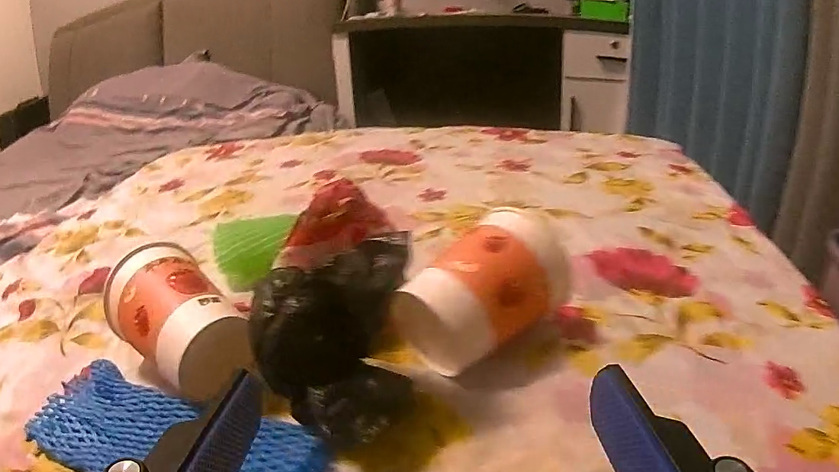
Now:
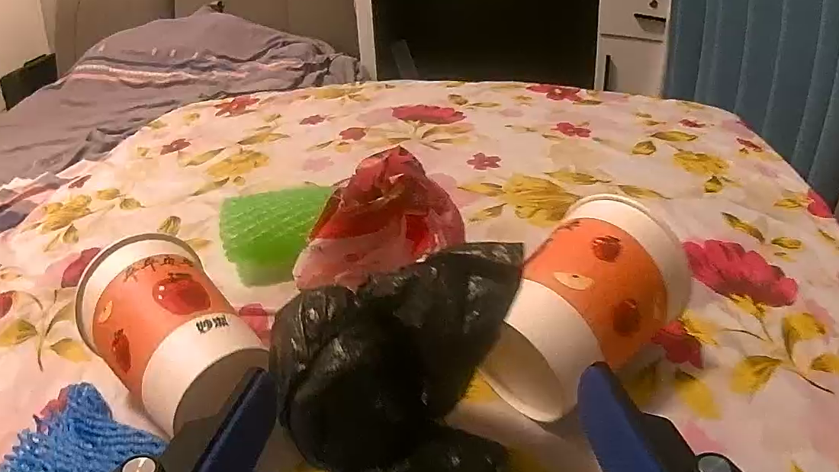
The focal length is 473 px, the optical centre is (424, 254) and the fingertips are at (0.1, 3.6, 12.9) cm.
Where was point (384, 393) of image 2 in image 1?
[322, 331]
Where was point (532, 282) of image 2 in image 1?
[436, 268]
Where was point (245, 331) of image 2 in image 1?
[232, 307]
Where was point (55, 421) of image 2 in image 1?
[79, 386]
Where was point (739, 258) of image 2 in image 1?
[646, 260]
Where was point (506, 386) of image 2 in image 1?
[424, 352]
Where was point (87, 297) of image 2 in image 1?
[114, 287]
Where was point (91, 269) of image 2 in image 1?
[117, 268]
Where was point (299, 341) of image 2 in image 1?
[268, 299]
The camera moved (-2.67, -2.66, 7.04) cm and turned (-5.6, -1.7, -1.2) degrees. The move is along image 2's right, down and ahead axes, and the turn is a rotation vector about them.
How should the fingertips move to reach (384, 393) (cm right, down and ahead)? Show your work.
Same point in image 1: (322, 331)
Lens distortion: small
Without the rotation = (322, 331) rotated by (5.6, 1.7, 1.2) degrees = (337, 282)
Parallax in y = 282 - 393 = -111 px
Pixels from centre = 282 - 254 = 28 px
Depth = (focal length × move down - pixels from centre × move ahead) / parallax = (473 × (-2.66) - 28 × 7.04) / (-111) = (-1258.18 - 197.12) / (-111) = -1455.3 / (-111) = 13.1 cm
Right of the camera = (x - centre x) × depth / focal length = (384 - 424) × 13.1 / 473 = -1.1 cm
Down from the camera = (y - centre y) × depth / focal length = (393 - 254) × 13.1 / 473 = 3.8 cm
From the fingertips = (right, down, depth) - fingertips = (-1.1, 3.8, 13.1) - (0.1, 3.6, 12.9) = (-1.2, 0.2, 0.2) cm
Is that point where the fingertips would close? yes
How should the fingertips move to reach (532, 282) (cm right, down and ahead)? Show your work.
Same point in image 1: (436, 268)
Lens distortion: small
Without the rotation = (436, 268) rotated by (5.6, 1.7, 1.2) degrees = (450, 222)
Parallax in x = 450 - 532 = -82 px
Pixels from centre = 450 - 424 = 26 px
Depth = (focal length × move right - pixels from centre × move ahead) / parallax = (473 × (-2.67) - 26 × 7.04) / (-82) = (-1262.91 - 183.04) / (-82) = -1445.95 / (-82) = 17.6 cm
Right of the camera = (x - centre x) × depth / focal length = (532 - 424) × 17.6 / 473 = 4.0 cm
Down from the camera = (y - centre y) × depth / focal length = (282 - 254) × 17.6 / 473 = 1.0 cm
From the fingertips = (right, down, depth) - fingertips = (4.0, 1.0, 17.6) - (0.1, 3.6, 12.9) = (3.9, -2.6, 4.7) cm
Is that point where the fingertips would close? no
